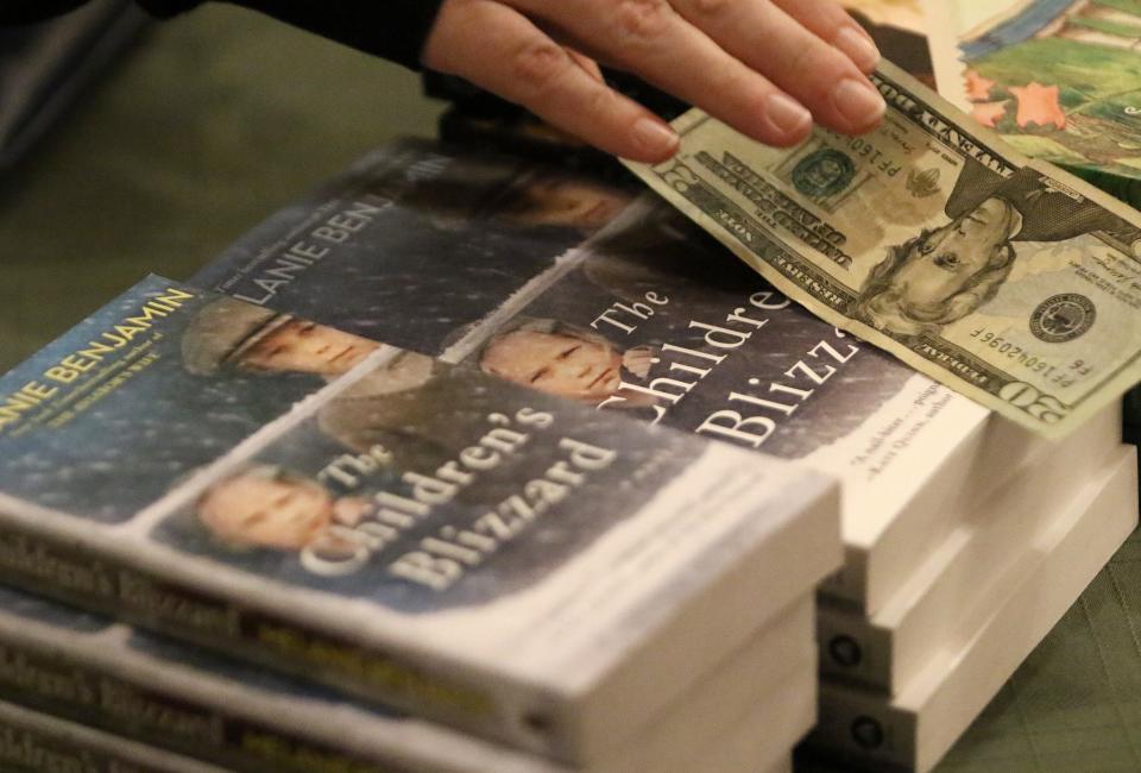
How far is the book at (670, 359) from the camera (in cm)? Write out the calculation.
Opposite edges: (320, 191), (967, 515)
Physical size ≈ 18.3 cm
Apparent size = √((967 - 320)² + (515 - 191)²) = 724 px
Focal length ≈ 4400 px
Depth = focal length · physical size / apparent size = 4400 · 18.3 / 724 = 111.2 cm
